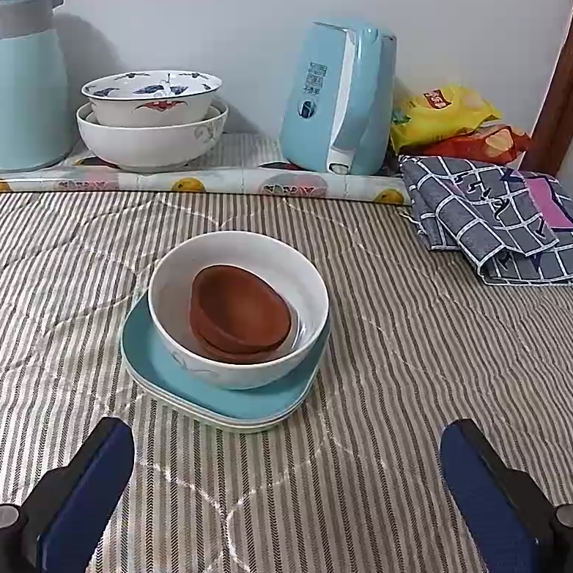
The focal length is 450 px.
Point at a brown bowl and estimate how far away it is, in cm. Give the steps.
Position in the image: (239, 314)
Opposite edges: (192, 284), (278, 345)
Apparent span = √((278 - 192)² + (345 - 284)²) = 105 px
True span ≈ 7.0 cm
Depth = focal length × true span / apparent span = 450 × 7.0 / 105 = 30.0 cm
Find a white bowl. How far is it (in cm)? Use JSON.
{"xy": [276, 261], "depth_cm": 33.9}
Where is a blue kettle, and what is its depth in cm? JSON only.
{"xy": [337, 123], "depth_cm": 50.9}
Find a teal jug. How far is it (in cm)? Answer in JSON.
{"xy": [23, 110], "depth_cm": 45.3}
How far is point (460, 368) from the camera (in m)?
0.379
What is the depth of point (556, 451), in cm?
32.6
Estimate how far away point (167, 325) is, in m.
0.288
